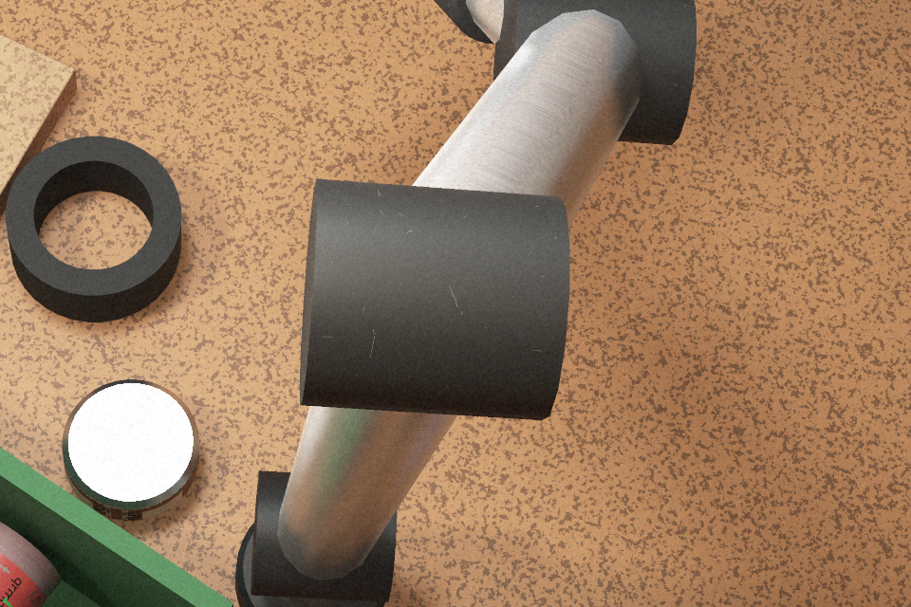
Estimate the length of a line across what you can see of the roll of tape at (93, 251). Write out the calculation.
Physical span ≈ 12.0 cm
Edges: (93, 137), (93, 321)
Span in pixels = 321 − 137 = 184 px
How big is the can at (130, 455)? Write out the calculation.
Physical span ≈ 8.8 cm
Edges: (130, 379), (130, 520)
Span in pixels = 520 − 379 = 141 px
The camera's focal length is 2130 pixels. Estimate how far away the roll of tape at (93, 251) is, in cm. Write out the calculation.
Depth = focal length × physical span / span in pixels = 2130 × 12.0 / 184 = 138.9 cm
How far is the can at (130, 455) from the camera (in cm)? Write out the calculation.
Depth = focal length × physical span / span in pixels = 2130 × 8.8 / 141 = 132.9 cm
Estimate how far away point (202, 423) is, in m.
1.373
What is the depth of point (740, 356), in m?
1.437
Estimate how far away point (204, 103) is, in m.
1.455
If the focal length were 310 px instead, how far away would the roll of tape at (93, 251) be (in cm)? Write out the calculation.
Depth = focal length × physical span / span in pixels = 310 × 12.0 / 184 = 20.2 cm
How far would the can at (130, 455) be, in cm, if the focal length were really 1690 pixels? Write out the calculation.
Depth = focal length × physical span / span in pixels = 1690 × 8.8 / 141 = 105.5 cm
